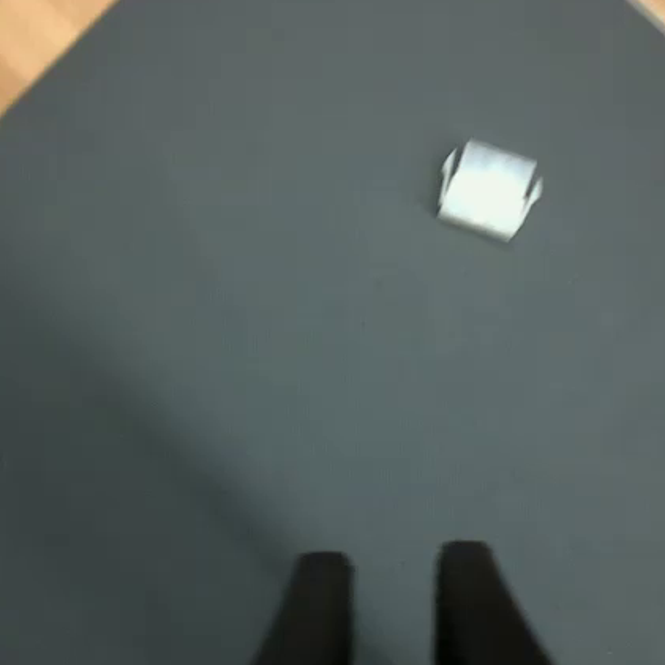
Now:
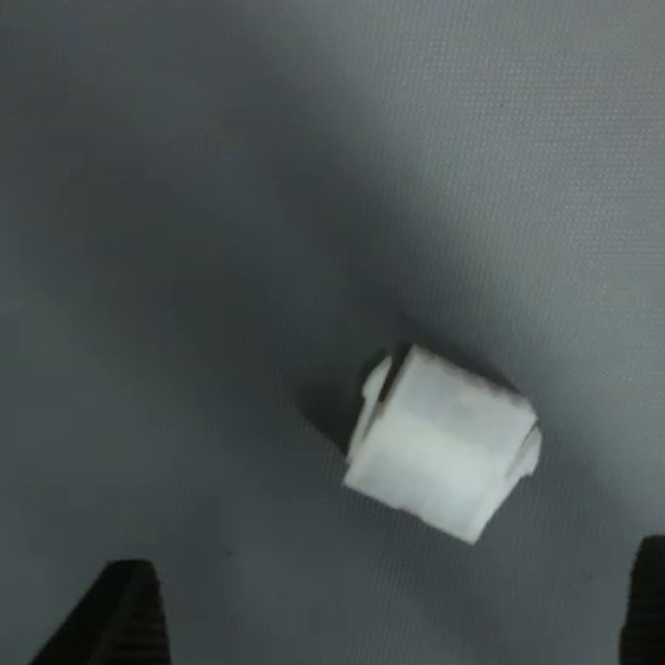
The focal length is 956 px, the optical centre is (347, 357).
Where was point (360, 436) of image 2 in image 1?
[445, 191]
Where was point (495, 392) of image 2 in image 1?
[513, 155]
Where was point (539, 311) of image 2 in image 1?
[529, 127]
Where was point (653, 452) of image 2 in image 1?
[601, 195]
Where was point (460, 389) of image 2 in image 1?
[494, 155]
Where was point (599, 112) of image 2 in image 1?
[541, 27]
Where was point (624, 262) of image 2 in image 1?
[567, 97]
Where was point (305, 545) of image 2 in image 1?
[421, 273]
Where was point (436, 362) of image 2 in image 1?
[481, 144]
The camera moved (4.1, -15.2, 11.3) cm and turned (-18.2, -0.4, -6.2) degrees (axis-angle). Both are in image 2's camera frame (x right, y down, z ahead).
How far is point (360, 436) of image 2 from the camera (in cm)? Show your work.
In image 1: (445, 191)
Lens distortion: small
Corrected for the turn = (445, 191) rotated by (18.2, 0.4, 6.2) degrees = (501, -138)
Parallax in y = -138 − 436 = -574 px
Pixels from centre = -138 − 357 = -495 px
Depth = (focal length × move down − pixels from centre × move ahead) / parallax = (956 × (-15.2) − (-495) × 11.3) / (-574) = (-14531.2 − (-5593.5)) / (-574) = -8937.7 / (-574) = 15.6 cm
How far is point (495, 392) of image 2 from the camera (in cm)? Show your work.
In image 1: (513, 155)
Lens distortion: small
Corrected for the turn = (513, 155) rotated by (18.2, 0.4, 6.2) degrees = (583, -174)
Parallax in y = -174 − 392 = -566 px
Pixels from centre = -174 − 357 = -531 px
Depth = (focal length × move down − pixels from centre × move ahead) / parallax = (956 × (-15.2) − (-531) × 11.3) / (-566) = (-14531.2 − (-6000.3)) / (-566) = -8530.9 / (-566) = 15.1 cm
